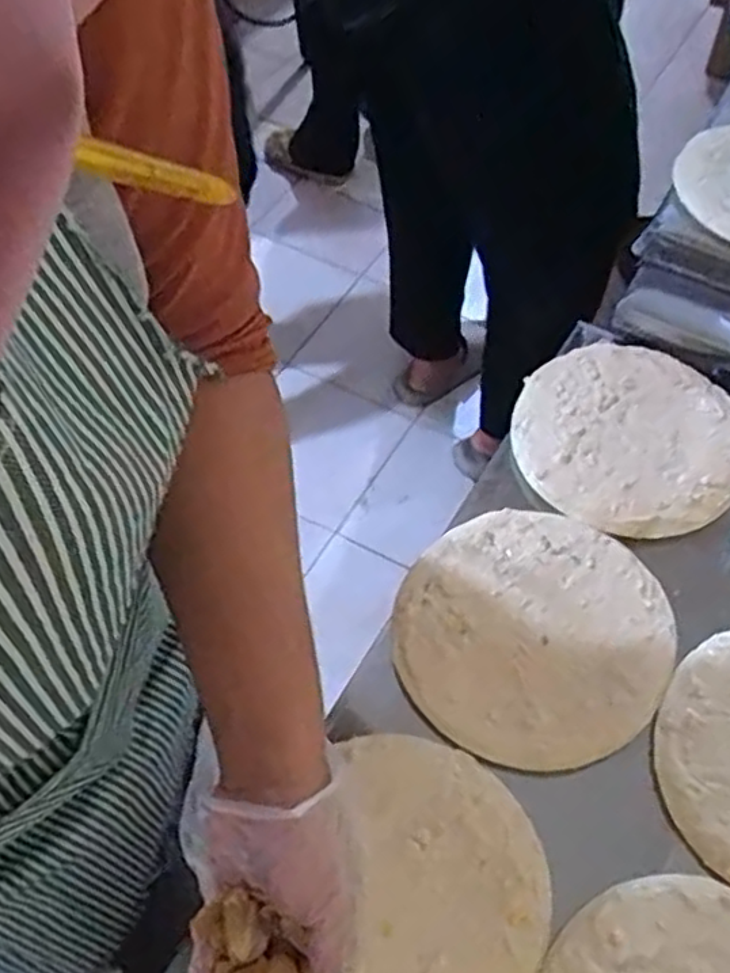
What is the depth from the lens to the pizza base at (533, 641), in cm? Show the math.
Edges: (391, 641), (676, 641)
Physical size across the view ≈ 21.4 cm
Apparent size = 676 - 391 = 285 px
Focal length ≈ 810 px
Distance = focal length * physical size / apparent size = 810 * 21.4 / 285 = 60.8 cm
